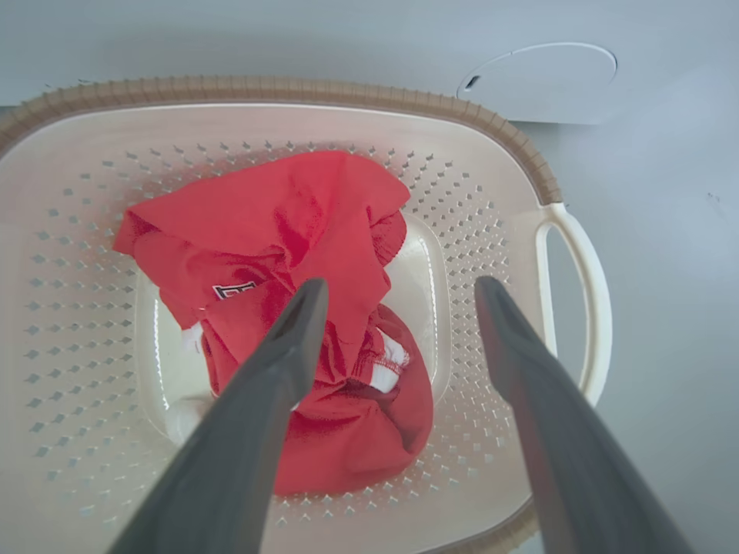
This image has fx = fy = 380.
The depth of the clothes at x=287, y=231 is 0.23 m.
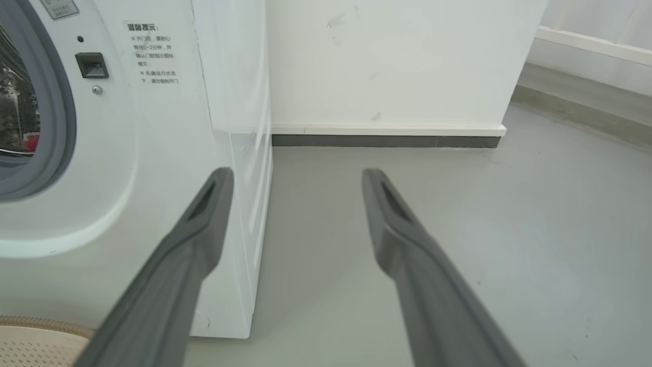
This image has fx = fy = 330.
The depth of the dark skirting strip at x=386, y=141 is 1.02 m.
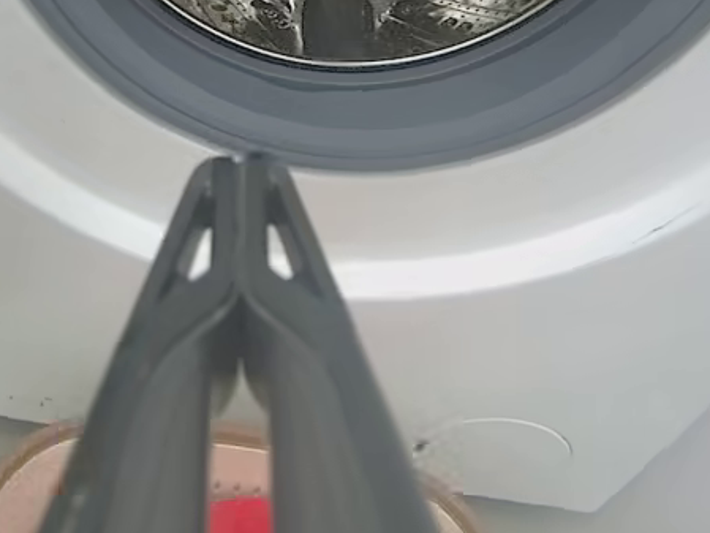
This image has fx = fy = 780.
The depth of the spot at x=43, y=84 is 0.38 m.
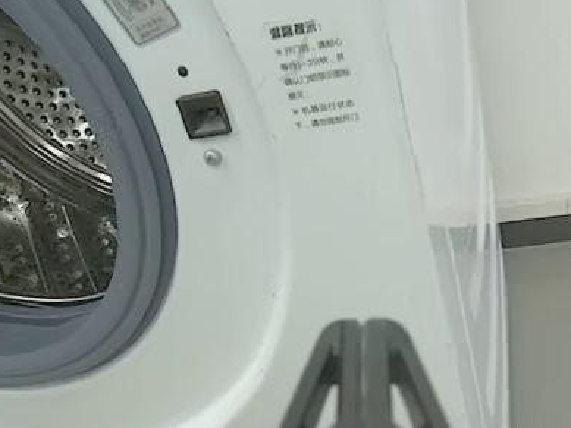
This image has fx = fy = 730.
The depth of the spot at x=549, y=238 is 1.03 m.
